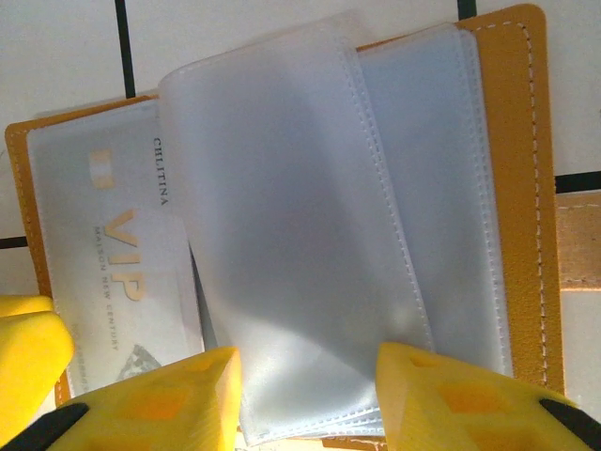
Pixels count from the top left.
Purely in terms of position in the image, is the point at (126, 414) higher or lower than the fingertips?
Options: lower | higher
lower
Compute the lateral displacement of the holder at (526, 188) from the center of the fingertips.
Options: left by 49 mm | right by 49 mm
right by 49 mm
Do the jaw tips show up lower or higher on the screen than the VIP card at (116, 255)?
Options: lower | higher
lower
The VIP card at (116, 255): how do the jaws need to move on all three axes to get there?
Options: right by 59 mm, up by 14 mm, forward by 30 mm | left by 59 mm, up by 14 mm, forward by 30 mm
left by 59 mm, up by 14 mm, forward by 30 mm
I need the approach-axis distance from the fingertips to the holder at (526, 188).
10 mm
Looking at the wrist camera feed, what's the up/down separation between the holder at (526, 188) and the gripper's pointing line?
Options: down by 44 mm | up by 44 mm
up by 44 mm
